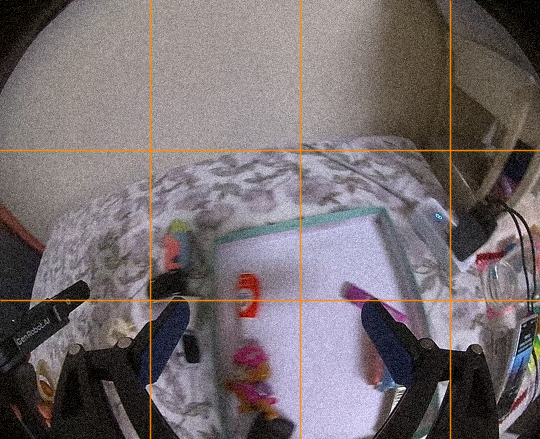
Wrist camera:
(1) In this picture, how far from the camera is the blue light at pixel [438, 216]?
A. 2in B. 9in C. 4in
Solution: B
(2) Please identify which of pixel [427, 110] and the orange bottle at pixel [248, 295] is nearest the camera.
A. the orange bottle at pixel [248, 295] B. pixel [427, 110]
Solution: A
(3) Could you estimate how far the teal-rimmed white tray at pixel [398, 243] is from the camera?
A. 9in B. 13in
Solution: A
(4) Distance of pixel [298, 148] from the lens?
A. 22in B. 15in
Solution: B
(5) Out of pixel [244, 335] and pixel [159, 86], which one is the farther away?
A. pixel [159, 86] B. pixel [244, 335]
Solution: A
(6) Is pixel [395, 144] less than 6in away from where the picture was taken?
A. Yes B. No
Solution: B
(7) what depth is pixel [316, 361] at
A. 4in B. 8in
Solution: B
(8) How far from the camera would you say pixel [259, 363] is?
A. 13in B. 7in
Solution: B
